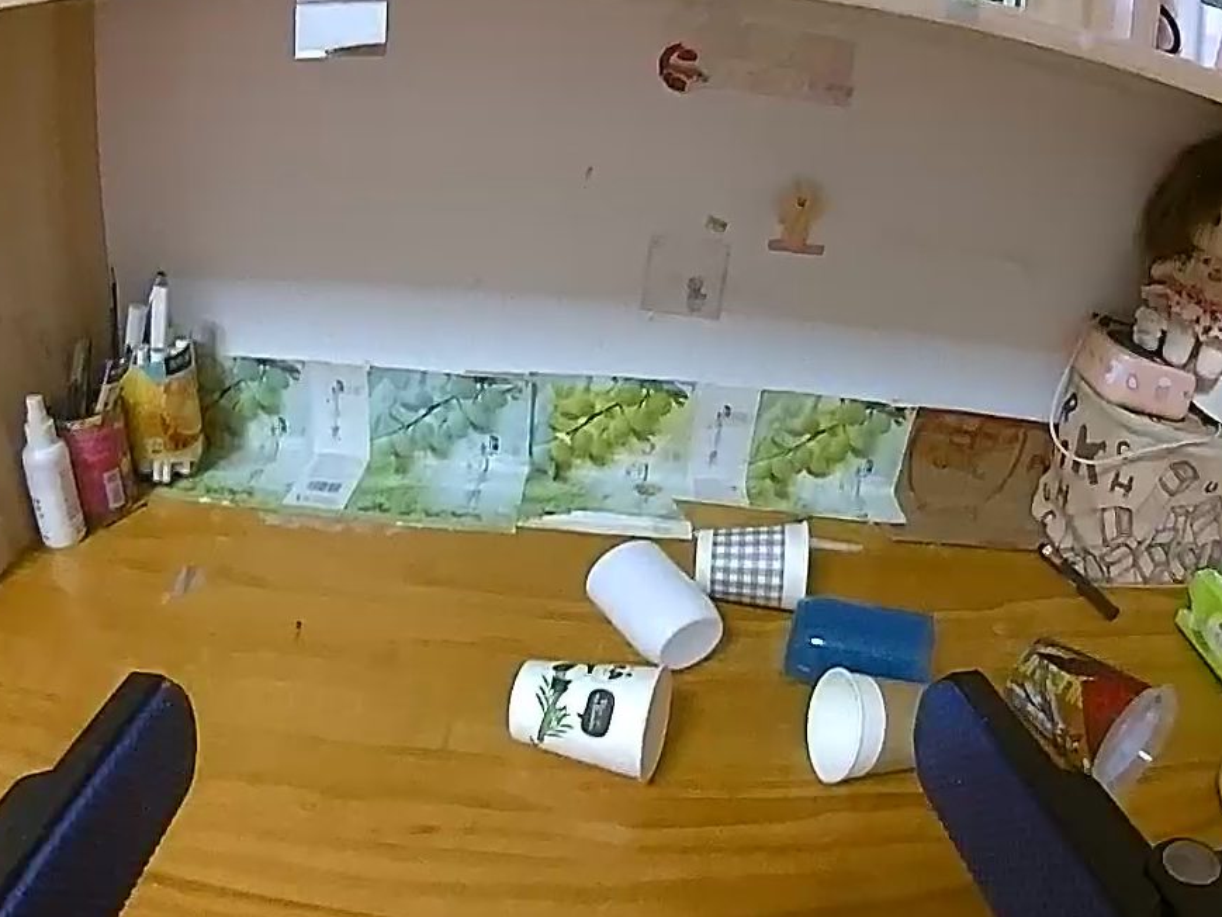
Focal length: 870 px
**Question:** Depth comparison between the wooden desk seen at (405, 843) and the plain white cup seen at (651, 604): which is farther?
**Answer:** the plain white cup

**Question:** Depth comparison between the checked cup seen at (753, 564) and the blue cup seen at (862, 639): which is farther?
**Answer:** the checked cup

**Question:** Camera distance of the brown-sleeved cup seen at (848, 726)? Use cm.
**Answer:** 47.2 centimetres

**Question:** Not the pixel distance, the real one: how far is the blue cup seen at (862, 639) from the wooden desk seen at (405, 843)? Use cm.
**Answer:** 31.9 centimetres

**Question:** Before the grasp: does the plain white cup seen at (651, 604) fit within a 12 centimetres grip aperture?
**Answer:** yes

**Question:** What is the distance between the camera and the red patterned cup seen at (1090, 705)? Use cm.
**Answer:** 45.9 centimetres

